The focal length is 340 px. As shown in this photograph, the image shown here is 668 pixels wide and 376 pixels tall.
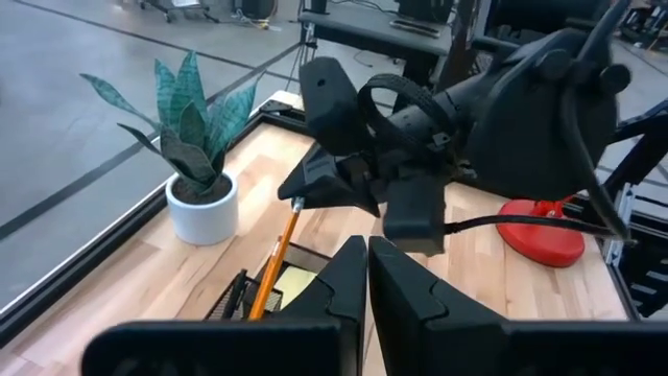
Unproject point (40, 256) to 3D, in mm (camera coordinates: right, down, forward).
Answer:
(-1306, 283, 1472)

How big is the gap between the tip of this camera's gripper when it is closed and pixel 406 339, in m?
0.044

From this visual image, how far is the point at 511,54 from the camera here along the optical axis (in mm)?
194

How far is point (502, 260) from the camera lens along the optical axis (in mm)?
550

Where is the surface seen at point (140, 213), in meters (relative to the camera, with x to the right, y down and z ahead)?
(-0.288, 0.031, 0.492)

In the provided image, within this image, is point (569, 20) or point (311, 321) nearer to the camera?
point (311, 321)

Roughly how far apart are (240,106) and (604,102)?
0.359 m

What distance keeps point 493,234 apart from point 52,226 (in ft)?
6.316

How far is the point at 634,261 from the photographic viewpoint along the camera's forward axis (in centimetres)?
67.0

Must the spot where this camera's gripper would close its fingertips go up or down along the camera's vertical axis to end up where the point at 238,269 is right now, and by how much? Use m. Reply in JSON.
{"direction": "down", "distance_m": 0.087}

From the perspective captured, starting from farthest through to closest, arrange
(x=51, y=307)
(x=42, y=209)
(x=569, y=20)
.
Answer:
1. (x=42, y=209)
2. (x=51, y=307)
3. (x=569, y=20)

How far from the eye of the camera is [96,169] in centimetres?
194.5

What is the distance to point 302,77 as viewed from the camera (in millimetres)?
219

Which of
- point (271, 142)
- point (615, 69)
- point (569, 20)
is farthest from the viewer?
point (271, 142)

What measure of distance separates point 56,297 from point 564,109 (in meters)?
0.514

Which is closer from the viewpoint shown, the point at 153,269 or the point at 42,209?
the point at 153,269

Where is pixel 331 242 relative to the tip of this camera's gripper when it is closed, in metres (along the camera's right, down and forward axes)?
(-0.019, 0.060, 0.419)

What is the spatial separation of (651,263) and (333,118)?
0.797 metres

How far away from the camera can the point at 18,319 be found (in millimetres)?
353

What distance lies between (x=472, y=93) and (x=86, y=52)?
3.880m

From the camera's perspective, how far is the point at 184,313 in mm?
402

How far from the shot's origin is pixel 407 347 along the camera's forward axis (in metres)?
0.067

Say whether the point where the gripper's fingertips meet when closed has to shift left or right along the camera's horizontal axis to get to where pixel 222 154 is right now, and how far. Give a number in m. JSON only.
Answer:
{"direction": "left", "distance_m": 0.154}

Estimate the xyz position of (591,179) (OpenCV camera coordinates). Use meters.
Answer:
(0.127, -0.006, 0.167)

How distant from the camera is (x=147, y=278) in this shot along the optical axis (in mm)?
430

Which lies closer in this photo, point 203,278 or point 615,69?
point 615,69

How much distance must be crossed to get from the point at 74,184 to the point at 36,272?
58.7 centimetres
